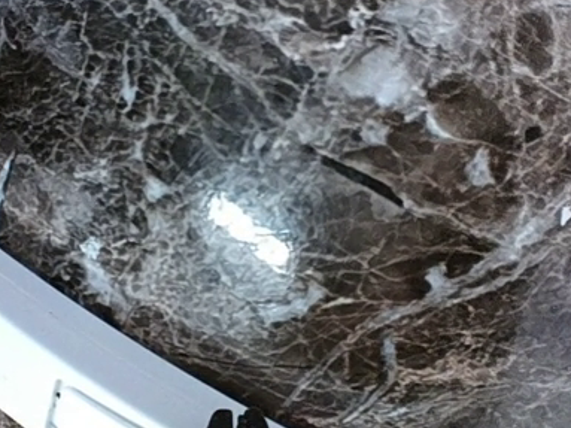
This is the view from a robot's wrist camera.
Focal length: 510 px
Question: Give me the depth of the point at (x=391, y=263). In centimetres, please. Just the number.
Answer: 9.8

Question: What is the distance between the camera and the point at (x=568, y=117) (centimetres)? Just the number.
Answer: 8.1

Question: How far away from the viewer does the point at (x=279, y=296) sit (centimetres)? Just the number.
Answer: 10.6

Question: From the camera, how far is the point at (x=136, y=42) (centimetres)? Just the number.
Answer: 9.6

